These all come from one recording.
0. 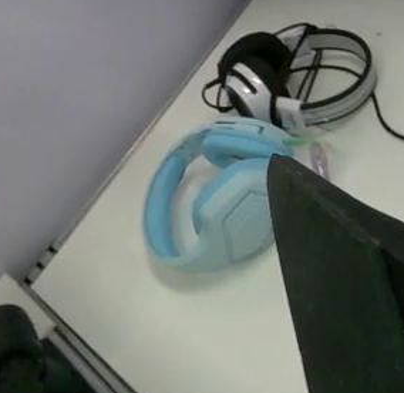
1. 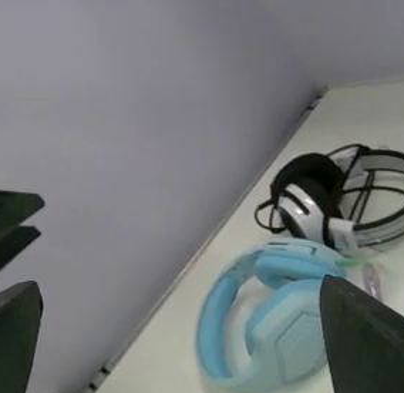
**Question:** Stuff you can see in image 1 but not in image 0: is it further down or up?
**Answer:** Up

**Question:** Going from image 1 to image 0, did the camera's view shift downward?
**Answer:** Yes

